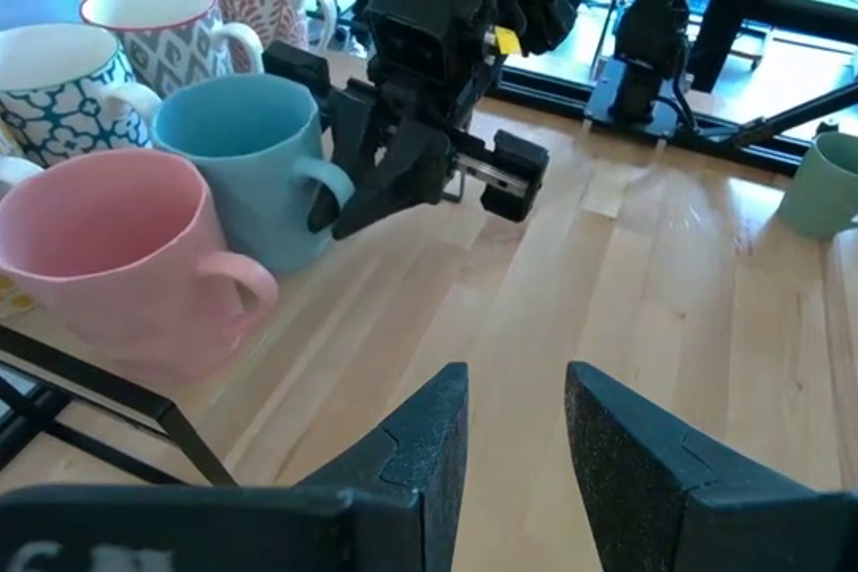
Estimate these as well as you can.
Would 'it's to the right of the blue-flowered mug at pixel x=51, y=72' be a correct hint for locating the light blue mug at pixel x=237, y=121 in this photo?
yes

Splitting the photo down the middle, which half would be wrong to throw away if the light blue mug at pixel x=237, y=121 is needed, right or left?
left

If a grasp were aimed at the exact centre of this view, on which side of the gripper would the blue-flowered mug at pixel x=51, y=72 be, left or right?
left

